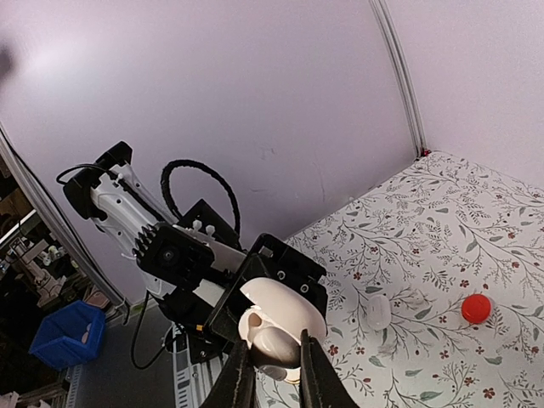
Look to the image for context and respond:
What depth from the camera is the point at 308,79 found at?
68.0 cm

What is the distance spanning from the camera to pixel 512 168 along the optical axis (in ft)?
1.720

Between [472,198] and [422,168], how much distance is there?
0.204 m

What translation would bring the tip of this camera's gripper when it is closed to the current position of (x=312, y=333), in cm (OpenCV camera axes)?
(1.5, 0.2, 1.8)

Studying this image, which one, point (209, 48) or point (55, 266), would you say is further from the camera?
point (55, 266)

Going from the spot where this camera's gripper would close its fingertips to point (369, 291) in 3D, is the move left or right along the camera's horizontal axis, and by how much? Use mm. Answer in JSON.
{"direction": "right", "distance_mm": 175}

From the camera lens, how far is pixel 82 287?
102.4 cm

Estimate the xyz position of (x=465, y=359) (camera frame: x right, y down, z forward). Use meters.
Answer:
(0.271, 0.223, 0.304)

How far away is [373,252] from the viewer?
1.869 feet

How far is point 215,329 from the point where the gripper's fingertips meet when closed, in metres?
0.116

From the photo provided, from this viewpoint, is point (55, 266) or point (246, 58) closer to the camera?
point (246, 58)

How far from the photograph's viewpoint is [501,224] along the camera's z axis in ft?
1.486

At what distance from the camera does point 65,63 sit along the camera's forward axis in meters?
0.499

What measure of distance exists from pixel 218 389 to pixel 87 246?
769mm

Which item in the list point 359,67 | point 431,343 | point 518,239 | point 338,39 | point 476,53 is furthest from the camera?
point 359,67

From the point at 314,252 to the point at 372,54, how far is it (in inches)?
21.85

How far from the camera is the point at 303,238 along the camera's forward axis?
0.713 metres

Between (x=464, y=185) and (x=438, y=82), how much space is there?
0.276 metres

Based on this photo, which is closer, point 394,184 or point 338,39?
point 338,39

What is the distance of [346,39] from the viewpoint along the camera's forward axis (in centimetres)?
66.5

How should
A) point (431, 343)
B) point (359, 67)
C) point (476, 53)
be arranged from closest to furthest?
point (431, 343) < point (476, 53) < point (359, 67)

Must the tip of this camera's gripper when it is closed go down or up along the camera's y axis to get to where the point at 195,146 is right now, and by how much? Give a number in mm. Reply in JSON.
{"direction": "up", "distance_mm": 184}

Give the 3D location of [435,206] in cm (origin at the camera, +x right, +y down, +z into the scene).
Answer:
(37.3, 0.9, 59.4)

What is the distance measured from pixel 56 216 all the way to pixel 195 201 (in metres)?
0.377

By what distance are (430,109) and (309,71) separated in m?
0.366

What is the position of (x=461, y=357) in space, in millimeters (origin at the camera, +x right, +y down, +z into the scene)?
(268, 220, 310)

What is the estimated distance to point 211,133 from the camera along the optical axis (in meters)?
0.666
